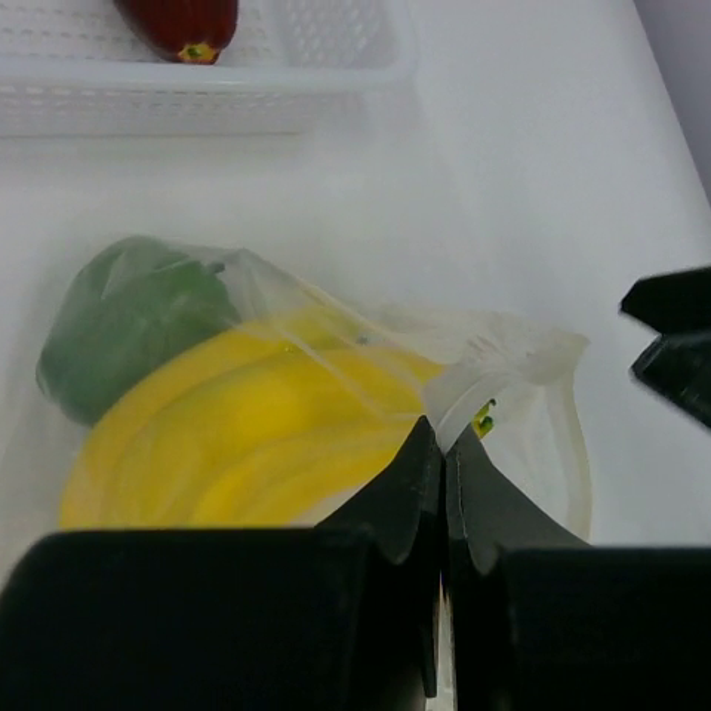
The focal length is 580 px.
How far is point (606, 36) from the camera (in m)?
0.63
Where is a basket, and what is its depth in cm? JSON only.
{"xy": [49, 67], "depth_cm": 24.2}
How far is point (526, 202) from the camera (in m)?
0.50
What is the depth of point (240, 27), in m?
0.40
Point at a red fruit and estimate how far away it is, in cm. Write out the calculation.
Location: (187, 30)
Opposite edges: (135, 32), (233, 32)
Apparent size = 233 - 135 = 98 px
Real size: about 5.4 cm
Depth = focal length * real size / apparent size = 580 * 5.4 / 98 = 32.0 cm
